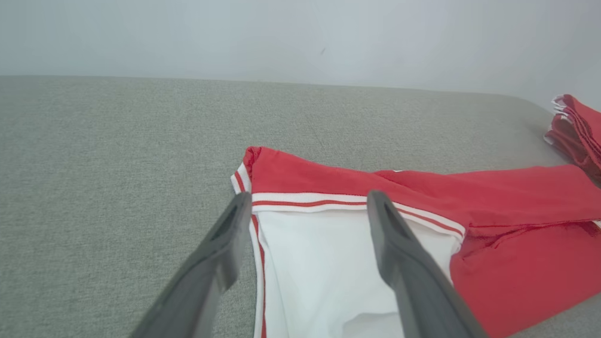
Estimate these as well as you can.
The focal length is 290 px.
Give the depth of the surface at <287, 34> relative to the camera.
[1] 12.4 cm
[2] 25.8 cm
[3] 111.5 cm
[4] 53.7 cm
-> 4
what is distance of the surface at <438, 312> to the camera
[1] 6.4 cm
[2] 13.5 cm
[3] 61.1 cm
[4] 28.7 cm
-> 1
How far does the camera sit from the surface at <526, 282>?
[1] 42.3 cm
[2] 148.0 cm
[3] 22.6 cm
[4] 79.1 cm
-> 3
